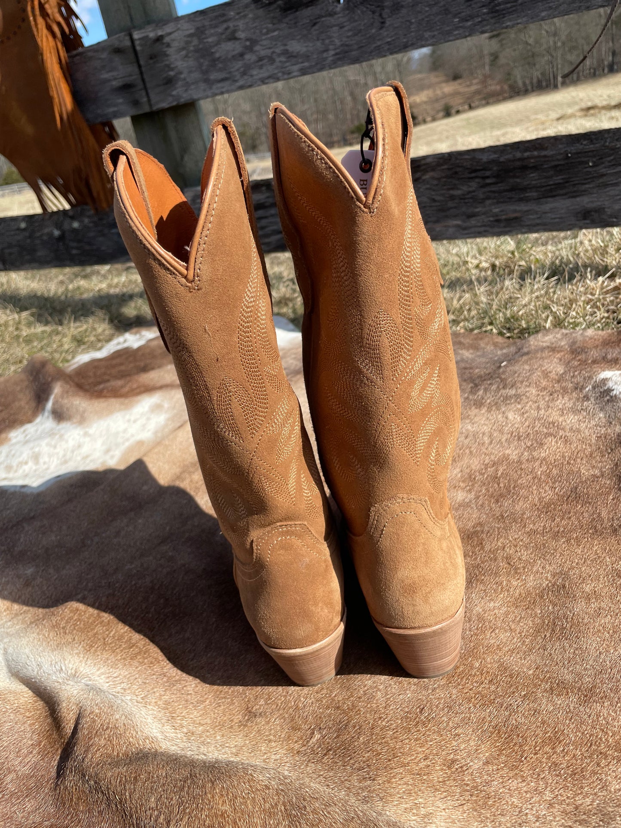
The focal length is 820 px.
In real life, the tan suede cowboy boot @ [378, 373] is about 13.4 inches long.
Judging by eye, the tan suede cowboy boot @ [378, 373] is 18.5 inches from the camera.
